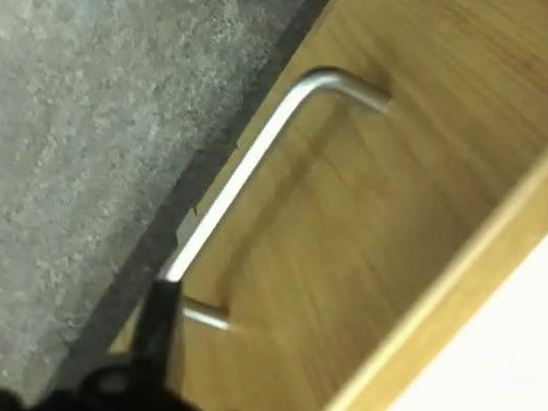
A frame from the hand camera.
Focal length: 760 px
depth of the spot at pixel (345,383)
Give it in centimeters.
The spot at pixel (345,383) sits about 21.6cm away.
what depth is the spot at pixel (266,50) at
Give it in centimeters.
The camera is 105.8cm from the spot at pixel (266,50).
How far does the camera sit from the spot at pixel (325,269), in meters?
0.248m or so.
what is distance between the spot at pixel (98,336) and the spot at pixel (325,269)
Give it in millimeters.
Close to 1025mm.
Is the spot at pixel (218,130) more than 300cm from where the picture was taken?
no
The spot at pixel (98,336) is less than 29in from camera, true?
no
